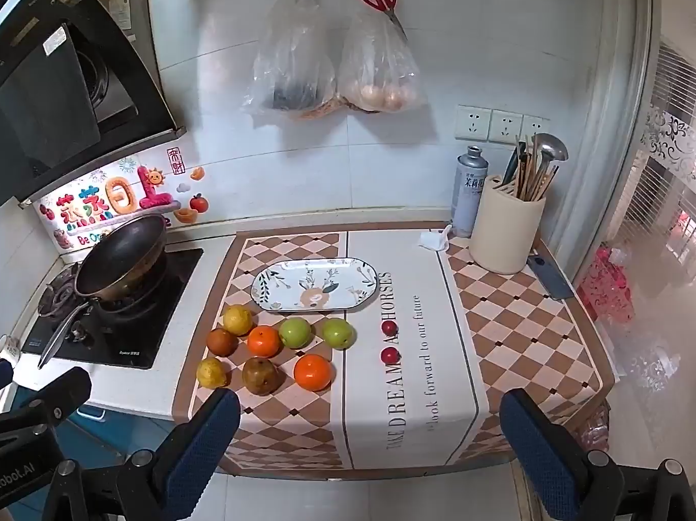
In this picture, how far from the camera is the utensil holder?
Answer:
roughly 62 centimetres
From the checkered runner at (284, 431), how far is the wok at (118, 264)?
Answer:
roughly 68 centimetres
So which is further, the checkered runner at (284, 431) or the wok?
Answer:
the wok
What's the biggest dimension of the fruit plate?
Answer:
roughly 28 centimetres
Depth to the fruit plate, please.
Answer:
roughly 69 centimetres
